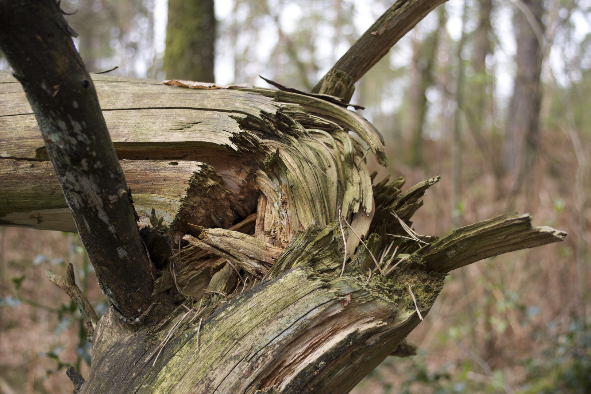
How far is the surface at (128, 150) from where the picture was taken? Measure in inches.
26.4 in

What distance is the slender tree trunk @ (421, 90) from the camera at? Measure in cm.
326.8 cm

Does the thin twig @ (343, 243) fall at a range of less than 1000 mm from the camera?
yes

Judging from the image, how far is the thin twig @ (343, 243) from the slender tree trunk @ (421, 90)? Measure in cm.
296.2 cm

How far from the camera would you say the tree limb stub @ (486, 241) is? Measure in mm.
578 mm

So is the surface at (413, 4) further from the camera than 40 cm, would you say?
yes

